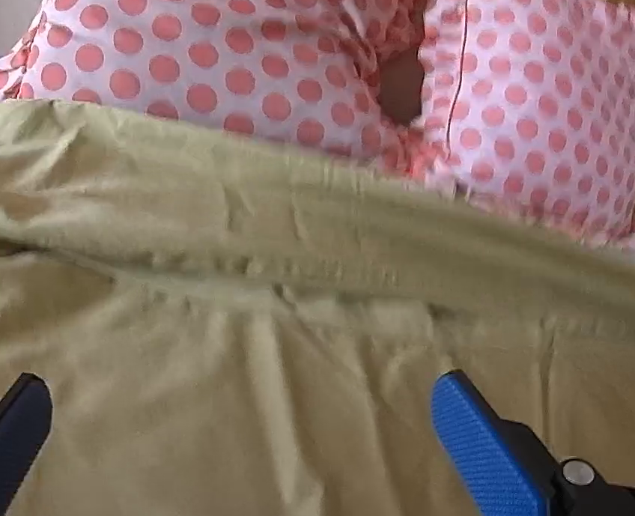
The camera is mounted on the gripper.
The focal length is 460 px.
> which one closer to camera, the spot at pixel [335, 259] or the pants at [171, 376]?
The pants at [171, 376]
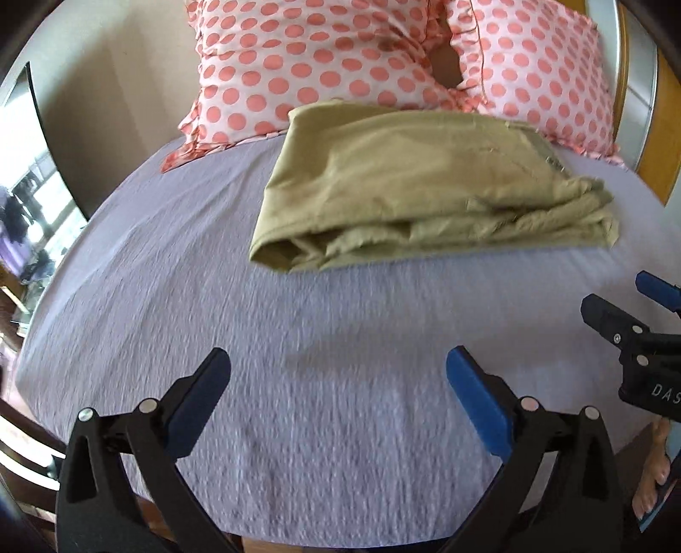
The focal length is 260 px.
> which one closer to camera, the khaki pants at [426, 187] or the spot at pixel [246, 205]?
The khaki pants at [426, 187]
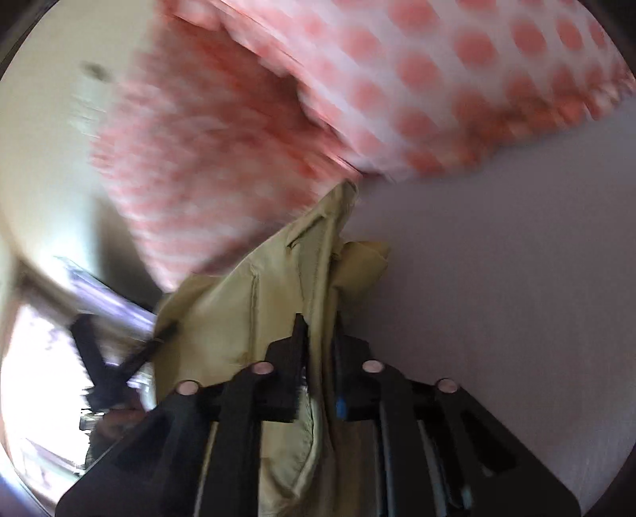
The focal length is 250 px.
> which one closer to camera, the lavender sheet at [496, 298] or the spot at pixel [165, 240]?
The lavender sheet at [496, 298]
